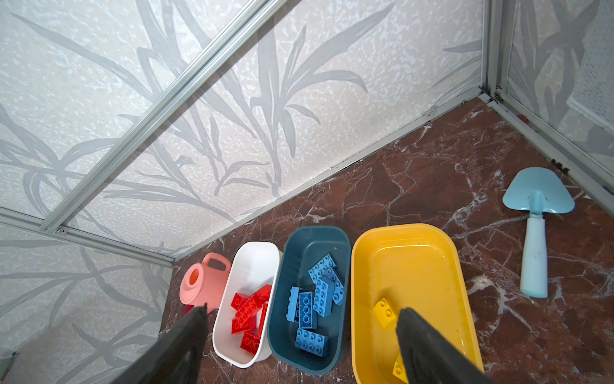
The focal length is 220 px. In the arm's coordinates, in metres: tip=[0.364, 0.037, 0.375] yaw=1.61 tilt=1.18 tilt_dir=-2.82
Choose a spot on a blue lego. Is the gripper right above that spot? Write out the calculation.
Blue lego: at (325, 285)
Going straight down, the gripper lands at: (429, 346)
Gap right in the image ≈ -0.149 m
Gap up in the image ≈ 0.097 m
Image right, in the arm's axes = (cos(yaw), sin(yaw)) = (cos(1.61), sin(1.61)) = (-0.039, 0.999)
Image up, in the arm's axes = (-sin(yaw), cos(yaw)) = (-0.999, -0.039)
Move = gap right × image right + gap up × image up = -0.149 × (-0.039, 0.999) + 0.097 × (-0.999, -0.039) = (-0.091, -0.153) m
Goal = tip + move = (0.364, 0.037) + (-0.091, -0.153) = (0.273, -0.116) m
Length of the move = √((-0.091)² + (-0.153)²) = 0.178 m
Lined up (within 0.02 m)? 0.178 ≥ 0.02, so no
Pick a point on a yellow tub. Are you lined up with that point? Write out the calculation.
Yellow tub: at (406, 264)
Going straight down, the gripper lands at: (429, 346)
Gap right in the image ≈ 0.001 m
Gap up in the image ≈ 0.119 m
Image right, in the arm's axes = (cos(yaw), sin(yaw)) = (cos(1.61), sin(1.61)) = (-0.039, 0.999)
Image up, in the arm's axes = (-sin(yaw), cos(yaw)) = (-0.999, -0.039)
Move = gap right × image right + gap up × image up = 0.001 × (-0.039, 0.999) + 0.119 × (-0.999, -0.039) = (-0.119, -0.004) m
Goal = tip + move = (0.364, 0.037) + (-0.119, -0.004) = (0.245, 0.033) m
Length of the move = √((-0.119)² + (-0.004)²) = 0.119 m
Lined up (within 0.02 m)? 0.119 ≥ 0.02, so no
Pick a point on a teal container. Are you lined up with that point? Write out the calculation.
Teal container: at (314, 240)
Going straight down, the gripper lands at: (429, 346)
Gap right in the image ≈ -0.188 m
Gap up in the image ≈ 0.210 m
Image right, in the arm's axes = (cos(yaw), sin(yaw)) = (cos(1.61), sin(1.61)) = (-0.039, 0.999)
Image up, in the arm's axes = (-sin(yaw), cos(yaw)) = (-0.999, -0.039)
Move = gap right × image right + gap up × image up = -0.188 × (-0.039, 0.999) + 0.210 × (-0.999, -0.039) = (-0.202, -0.196) m
Goal = tip + move = (0.364, 0.037) + (-0.202, -0.196) = (0.162, -0.159) m
Length of the move = √((-0.202)² + (-0.196)²) = 0.281 m
Lined up (within 0.02 m)? 0.281 ≥ 0.02, so no
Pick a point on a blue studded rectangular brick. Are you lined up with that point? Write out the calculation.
Blue studded rectangular brick: at (312, 341)
Going straight down, the gripper lands at: (429, 346)
Gap right in the image ≈ -0.201 m
Gap up in the image ≈ 0.013 m
Image right, in the arm's axes = (cos(yaw), sin(yaw)) = (cos(1.61), sin(1.61)) = (-0.039, 0.999)
Image up, in the arm's axes = (-sin(yaw), cos(yaw)) = (-0.999, -0.039)
Move = gap right × image right + gap up × image up = -0.201 × (-0.039, 0.999) + 0.013 × (-0.999, -0.039) = (-0.005, -0.201) m
Goal = tip + move = (0.364, 0.037) + (-0.005, -0.201) = (0.359, -0.164) m
Length of the move = √((-0.005)² + (-0.201)²) = 0.201 m
Lined up (within 0.02 m)? 0.201 ≥ 0.02, so no
